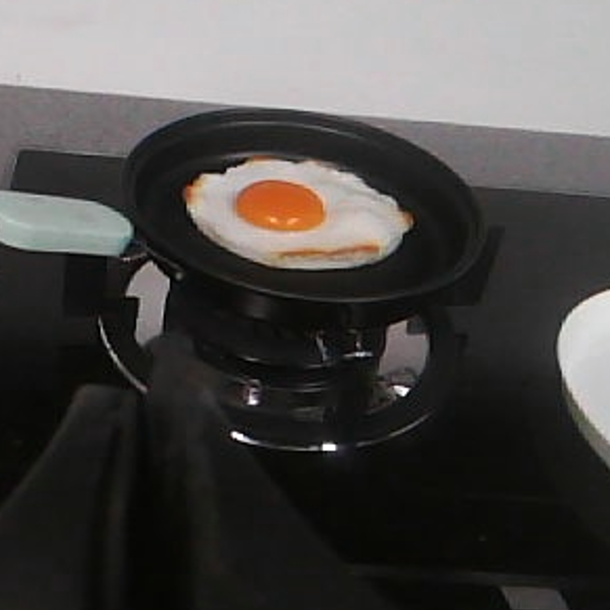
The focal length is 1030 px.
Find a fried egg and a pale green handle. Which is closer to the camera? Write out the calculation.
Fried egg: pixel (286, 214), depth ≈ 46.9 cm
Pale green handle: pixel (30, 221), depth ≈ 37.9 cm
Depths: 37.9 < 46.9
Closer to the camera: pale green handle
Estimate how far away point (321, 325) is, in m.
0.413
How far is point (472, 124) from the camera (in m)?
0.757
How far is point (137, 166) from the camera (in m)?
0.478
